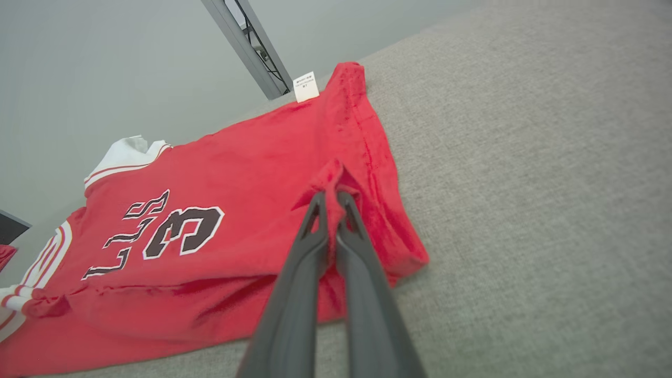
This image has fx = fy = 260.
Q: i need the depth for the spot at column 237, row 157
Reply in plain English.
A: That's 250 mm.
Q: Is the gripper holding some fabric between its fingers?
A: Yes, the gripper is pinching a bit of the fabric.
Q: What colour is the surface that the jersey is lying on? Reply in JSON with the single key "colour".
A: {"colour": "grey"}
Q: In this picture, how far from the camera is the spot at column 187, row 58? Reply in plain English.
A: It's 562 mm away.
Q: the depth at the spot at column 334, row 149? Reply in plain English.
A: 189 mm or so.
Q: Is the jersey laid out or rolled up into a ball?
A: Laid out, partly folded
